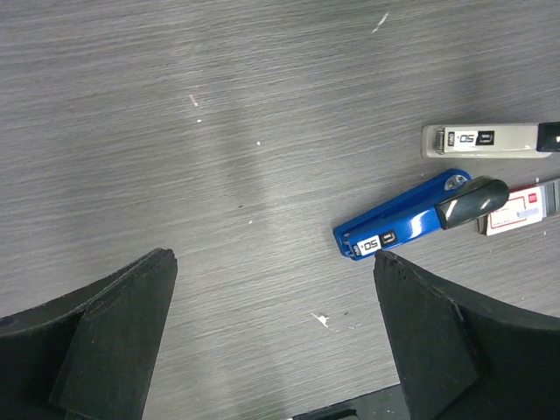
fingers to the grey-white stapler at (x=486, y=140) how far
That's about 258 mm.
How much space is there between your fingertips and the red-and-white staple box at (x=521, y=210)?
331 mm from the fingertips.
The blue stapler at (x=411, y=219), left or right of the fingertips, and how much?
It's 119 mm right.
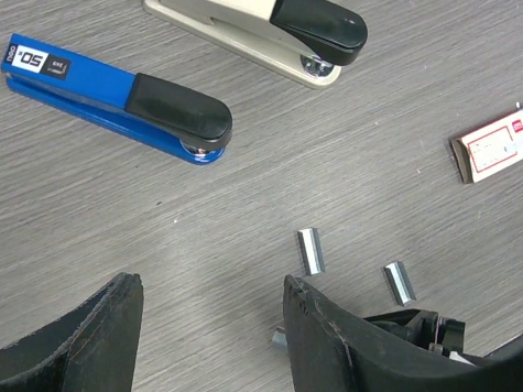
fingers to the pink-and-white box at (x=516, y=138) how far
That's about 341 mm.
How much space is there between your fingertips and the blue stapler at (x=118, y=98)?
154 mm from the fingertips.
